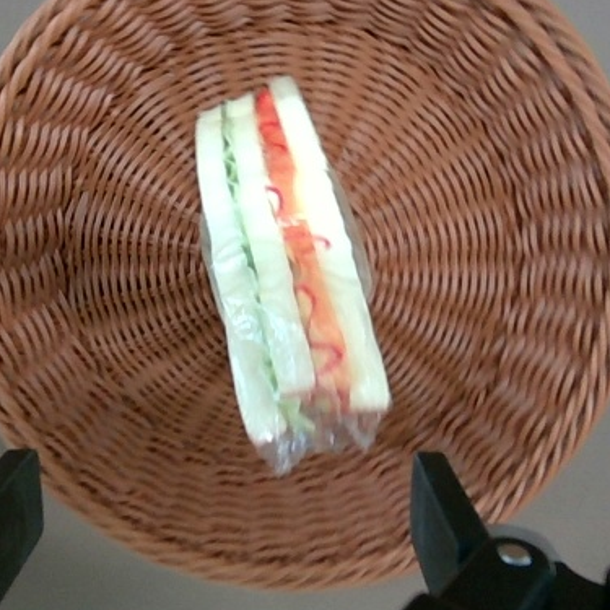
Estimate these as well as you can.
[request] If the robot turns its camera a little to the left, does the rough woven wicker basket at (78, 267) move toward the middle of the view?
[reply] yes
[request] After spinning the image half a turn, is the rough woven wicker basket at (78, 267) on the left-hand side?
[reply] no
